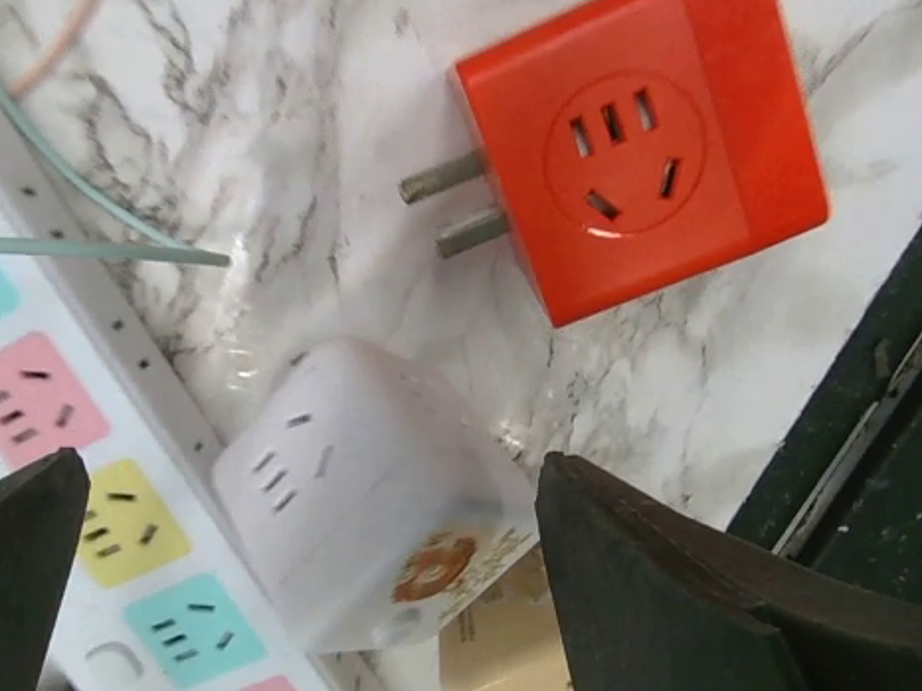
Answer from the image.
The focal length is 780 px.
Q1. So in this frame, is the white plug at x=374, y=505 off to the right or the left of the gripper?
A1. right

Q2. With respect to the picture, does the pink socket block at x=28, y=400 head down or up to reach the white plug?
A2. down

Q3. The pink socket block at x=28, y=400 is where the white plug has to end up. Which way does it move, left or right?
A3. left

